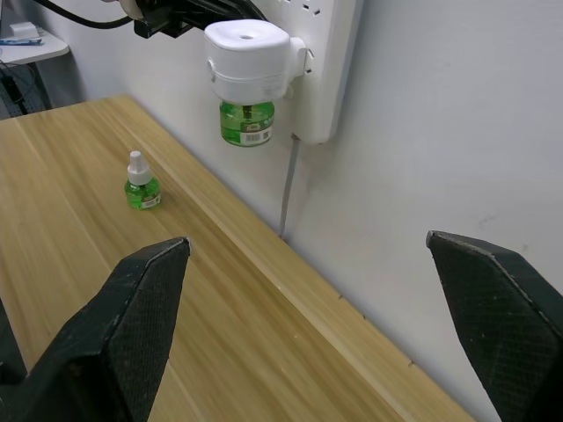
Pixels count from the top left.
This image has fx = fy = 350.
The estimated width of the spare bottle @ column 140, row 185 is 0.038 meters.
Measured along its longest side, the spare bottle @ column 140, row 185 is about 0.083 meters.
The z-distance from the camera to the spare bottle @ column 140, row 185 is 0.452 meters.
